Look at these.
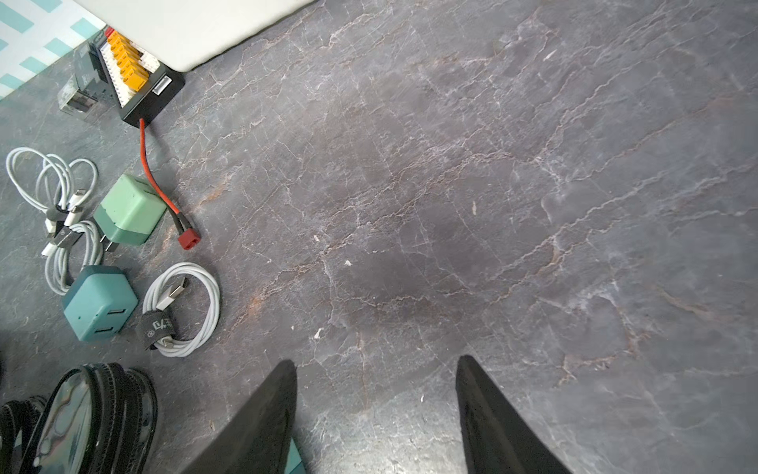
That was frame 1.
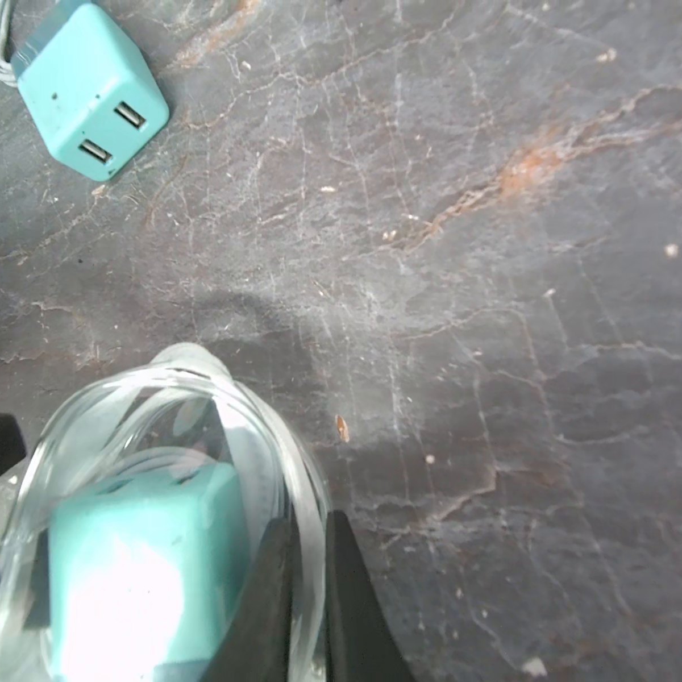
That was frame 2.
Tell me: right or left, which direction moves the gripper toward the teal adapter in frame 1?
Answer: left
